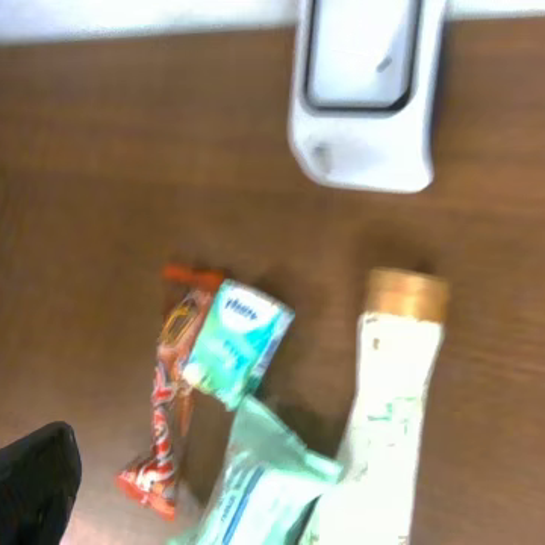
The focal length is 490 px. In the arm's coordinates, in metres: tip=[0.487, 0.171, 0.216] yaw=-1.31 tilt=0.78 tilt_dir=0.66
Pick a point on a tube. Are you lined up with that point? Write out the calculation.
Tube: at (365, 509)
Spot straight below the gripper: (448, 424)
Gap right in the image ≈ -0.043 m
Gap up in the image ≈ -0.043 m
Image right, in the arm's axes = (cos(yaw), sin(yaw)) = (cos(-1.31), sin(-1.31)) = (0.258, -0.966)
Image up, in the arm's axes = (-sin(yaw), cos(yaw)) = (0.966, 0.258)
Move = gap right * image right + gap up * image up = -0.043 * (0.258, -0.966) + (-0.043) * (0.966, 0.258) = (-0.053, 0.030) m
Goal = tip + move = (0.487, 0.171) + (-0.053, 0.030) = (0.434, 0.201) m
Length of the move = sqrt((-0.053)^2 + 0.030^2) = 0.061 m
Lined up (within 0.02 m)? 0.061 >= 0.02, so no
